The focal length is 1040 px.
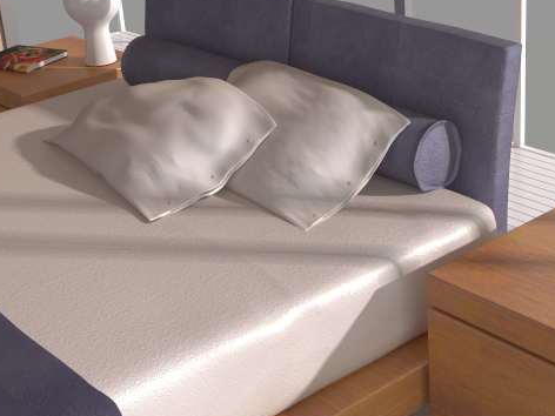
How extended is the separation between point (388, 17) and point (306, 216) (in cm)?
68

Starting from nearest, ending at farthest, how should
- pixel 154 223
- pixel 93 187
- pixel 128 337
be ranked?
pixel 128 337 < pixel 154 223 < pixel 93 187

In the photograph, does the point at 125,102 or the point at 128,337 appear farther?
the point at 125,102

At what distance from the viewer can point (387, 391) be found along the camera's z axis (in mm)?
2431

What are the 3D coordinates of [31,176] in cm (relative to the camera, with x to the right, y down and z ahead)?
(-72, -9, 306)

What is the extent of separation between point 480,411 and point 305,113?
0.93 metres

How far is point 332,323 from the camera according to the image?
2.34 metres

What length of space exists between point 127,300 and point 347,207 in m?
0.65

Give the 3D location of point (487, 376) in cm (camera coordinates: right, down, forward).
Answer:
(46, 37, 231)

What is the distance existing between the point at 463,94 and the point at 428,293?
63cm

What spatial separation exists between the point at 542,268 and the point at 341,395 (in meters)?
0.53

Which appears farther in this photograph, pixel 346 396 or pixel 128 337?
pixel 346 396

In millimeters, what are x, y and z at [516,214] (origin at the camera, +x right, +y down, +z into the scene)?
(847, 22, 3707)

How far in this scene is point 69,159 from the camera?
10.4 feet

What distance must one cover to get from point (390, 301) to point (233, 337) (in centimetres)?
45

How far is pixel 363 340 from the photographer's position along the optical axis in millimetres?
2420

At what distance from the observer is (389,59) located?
292 cm

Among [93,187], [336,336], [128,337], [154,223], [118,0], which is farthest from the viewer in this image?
[118,0]

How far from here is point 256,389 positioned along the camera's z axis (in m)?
2.24

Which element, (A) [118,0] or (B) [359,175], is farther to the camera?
(A) [118,0]

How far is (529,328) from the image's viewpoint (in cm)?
215

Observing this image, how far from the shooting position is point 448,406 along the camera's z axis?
244cm

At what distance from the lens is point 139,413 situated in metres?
2.06
